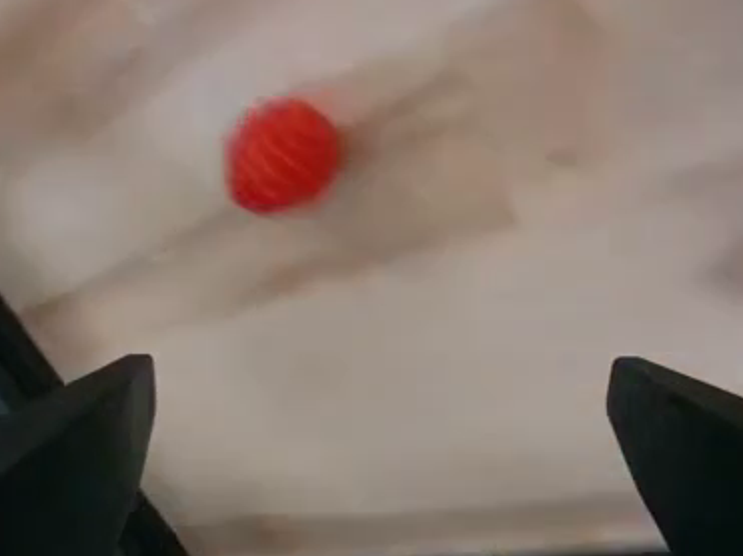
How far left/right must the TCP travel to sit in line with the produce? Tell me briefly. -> Probably 0.020m left.
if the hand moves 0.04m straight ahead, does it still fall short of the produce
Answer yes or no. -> Yes.
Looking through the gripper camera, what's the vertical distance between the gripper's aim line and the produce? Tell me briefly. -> 0.028m up relative to the gripper axis.
